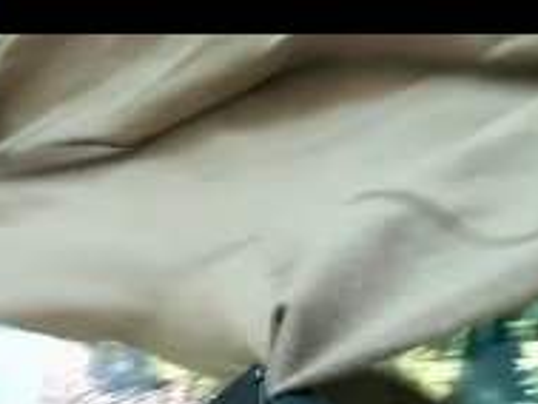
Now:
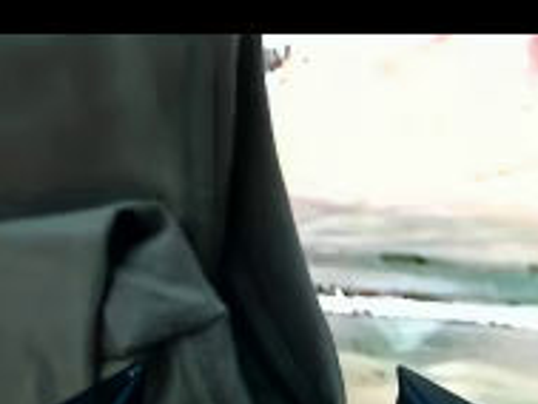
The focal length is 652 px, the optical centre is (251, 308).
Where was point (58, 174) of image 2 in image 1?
out of view
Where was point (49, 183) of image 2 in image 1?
out of view
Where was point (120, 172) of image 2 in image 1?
out of view
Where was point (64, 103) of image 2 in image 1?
out of view
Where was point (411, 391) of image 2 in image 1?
on the gripper
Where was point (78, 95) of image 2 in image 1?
out of view
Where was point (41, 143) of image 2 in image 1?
out of view
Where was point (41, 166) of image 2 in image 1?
out of view
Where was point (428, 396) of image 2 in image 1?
on the gripper
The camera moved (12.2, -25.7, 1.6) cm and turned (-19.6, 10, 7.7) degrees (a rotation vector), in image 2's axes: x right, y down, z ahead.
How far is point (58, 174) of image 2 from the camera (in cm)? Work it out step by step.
Same point in image 1: out of view, so can't triangulate
Estimated depth ≈ 19.9 cm
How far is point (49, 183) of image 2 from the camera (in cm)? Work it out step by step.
Same point in image 1: out of view, so can't triangulate
Estimated depth ≈ 20.0 cm
